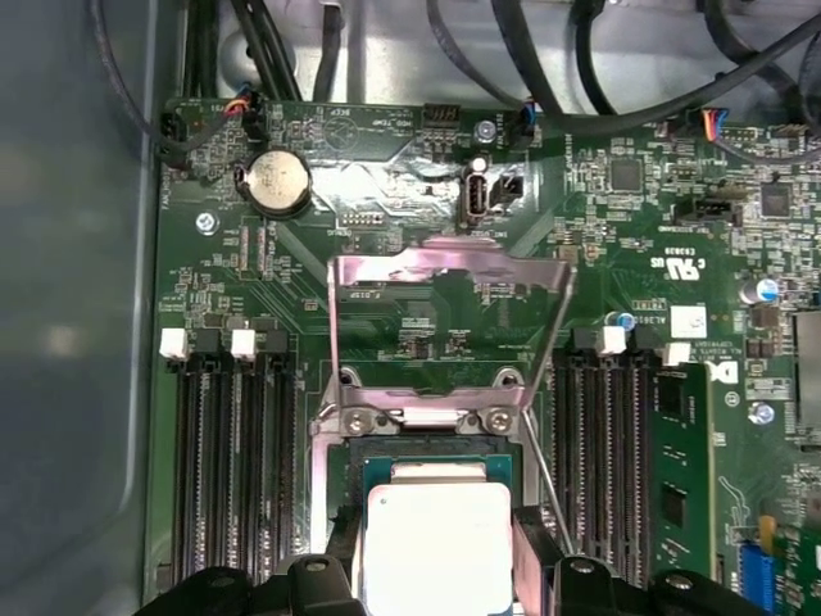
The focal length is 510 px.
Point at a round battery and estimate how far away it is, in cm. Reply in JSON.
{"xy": [279, 184], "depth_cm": 16.7}
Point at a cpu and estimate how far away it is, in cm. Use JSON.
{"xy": [435, 546], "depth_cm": 14.1}
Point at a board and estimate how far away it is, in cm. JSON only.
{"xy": [423, 309], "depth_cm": 17.4}
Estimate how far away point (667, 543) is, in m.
0.162
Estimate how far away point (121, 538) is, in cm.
15.0
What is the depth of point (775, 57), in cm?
17.3
